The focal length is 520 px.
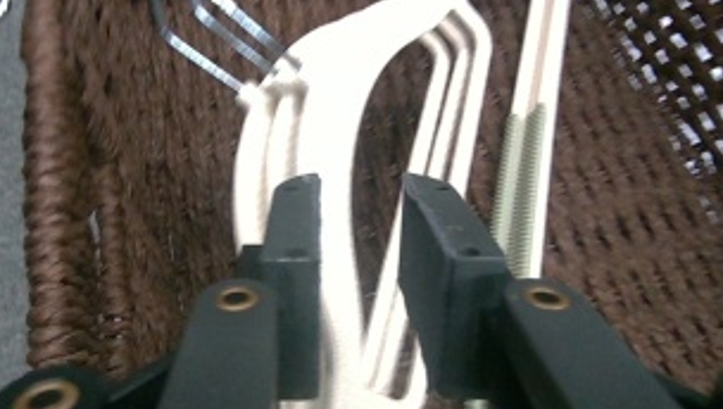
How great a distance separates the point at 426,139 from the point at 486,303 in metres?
0.135

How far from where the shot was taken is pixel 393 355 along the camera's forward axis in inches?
7.17

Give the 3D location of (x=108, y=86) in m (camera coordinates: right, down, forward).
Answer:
(-0.075, -0.035, 0.146)

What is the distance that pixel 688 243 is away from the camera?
0.242 m

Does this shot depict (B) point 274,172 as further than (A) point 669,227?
No

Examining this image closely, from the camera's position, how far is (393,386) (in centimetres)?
18.4

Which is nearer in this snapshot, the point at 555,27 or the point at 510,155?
the point at 510,155

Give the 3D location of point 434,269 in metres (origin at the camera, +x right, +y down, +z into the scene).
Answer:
(0.011, 0.010, 0.084)

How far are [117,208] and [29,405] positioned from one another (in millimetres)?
92

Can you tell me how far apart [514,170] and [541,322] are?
0.180 m

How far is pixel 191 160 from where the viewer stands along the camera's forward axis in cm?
21.5

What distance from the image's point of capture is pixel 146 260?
162 millimetres

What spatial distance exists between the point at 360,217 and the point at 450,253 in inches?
5.55

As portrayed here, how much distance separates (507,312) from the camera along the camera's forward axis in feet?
0.233

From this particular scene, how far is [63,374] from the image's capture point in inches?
2.36

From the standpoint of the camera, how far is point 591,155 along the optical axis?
0.252 meters

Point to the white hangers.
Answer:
(334, 103)

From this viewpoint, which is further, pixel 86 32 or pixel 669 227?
pixel 669 227
